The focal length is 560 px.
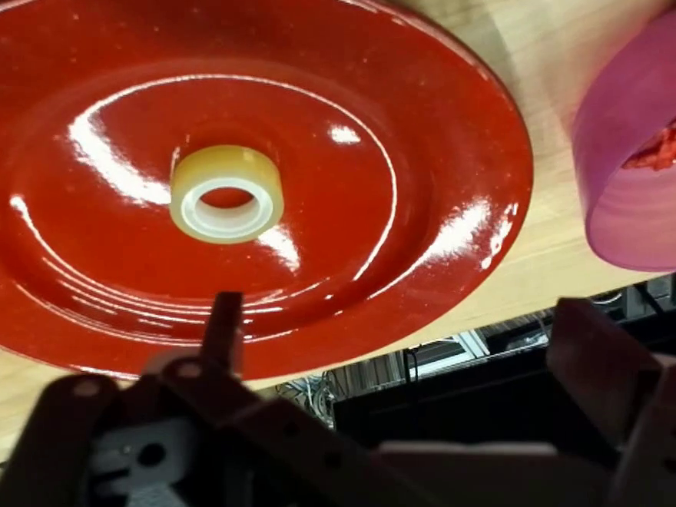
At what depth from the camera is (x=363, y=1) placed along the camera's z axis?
152 millimetres

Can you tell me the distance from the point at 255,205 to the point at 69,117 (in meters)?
0.078

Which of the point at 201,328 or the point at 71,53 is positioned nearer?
the point at 71,53

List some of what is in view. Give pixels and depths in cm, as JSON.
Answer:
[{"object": "pink bowl", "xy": [614, 137], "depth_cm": 19.8}, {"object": "glossy red plate", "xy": [56, 121], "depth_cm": 19.2}]

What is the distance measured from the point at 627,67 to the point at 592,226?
0.058m

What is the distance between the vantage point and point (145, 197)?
23.4cm

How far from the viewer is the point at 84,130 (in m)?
0.199

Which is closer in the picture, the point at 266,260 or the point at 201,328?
the point at 266,260

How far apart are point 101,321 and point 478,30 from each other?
0.223 meters

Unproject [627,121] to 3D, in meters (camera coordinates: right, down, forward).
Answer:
(0.095, -0.044, 0.194)

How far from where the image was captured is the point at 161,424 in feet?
0.351

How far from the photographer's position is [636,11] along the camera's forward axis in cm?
19.8

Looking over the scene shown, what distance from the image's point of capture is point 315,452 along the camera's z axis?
8.4cm

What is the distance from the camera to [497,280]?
1.118 ft

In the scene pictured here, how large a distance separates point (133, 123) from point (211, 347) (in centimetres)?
11.3

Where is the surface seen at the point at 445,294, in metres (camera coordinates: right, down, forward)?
(0.054, 0.021, 0.293)

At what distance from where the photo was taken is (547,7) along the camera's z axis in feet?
0.629

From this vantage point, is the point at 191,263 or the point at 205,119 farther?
the point at 191,263
